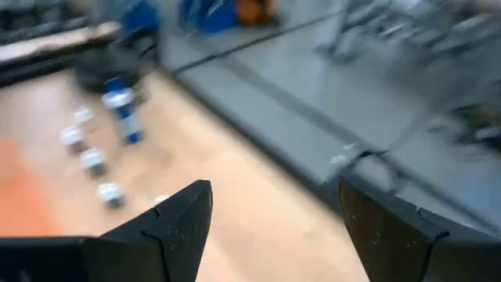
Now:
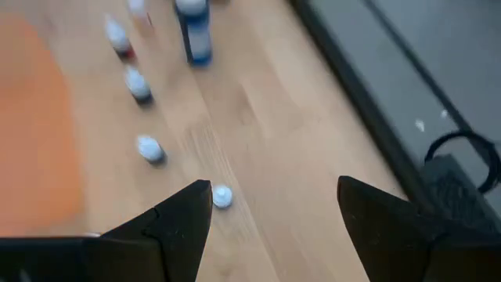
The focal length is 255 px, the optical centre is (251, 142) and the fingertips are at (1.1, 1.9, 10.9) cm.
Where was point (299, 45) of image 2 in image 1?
[202, 116]
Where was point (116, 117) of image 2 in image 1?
[80, 186]
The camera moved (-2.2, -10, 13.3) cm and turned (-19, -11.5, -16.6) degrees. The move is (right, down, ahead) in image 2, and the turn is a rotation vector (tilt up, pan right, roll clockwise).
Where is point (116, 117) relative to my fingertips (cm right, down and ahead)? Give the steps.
Same point in image 1: (80, 186)
Lens distortion: small
With the camera's turn undone = (80, 186) rotated by (19, 11.5, 16.6) degrees = (149, 61)
Shift in y = 61 − 117 = -56 px
Pixels from centre = 61 − 142 = -81 px
Depth = (focal length × move down − pixels from centre × move ahead) / shift = (255 × (-10) − (-81) × 13.3) / (-56) = (-2550 − (-1077.3)) / (-56) = -1472.7 / (-56) = 26.3 cm
Right of the camera ≈ -14.2 cm
Down from the camera ≈ -2.6 cm
From the fingertips = (right, down, depth) − fingertips = (-14.2, -2.6, 26.3) − (1.1, 1.9, 10.9) = (-15.3, -4.5, 15.4) cm
Between the fingers? no
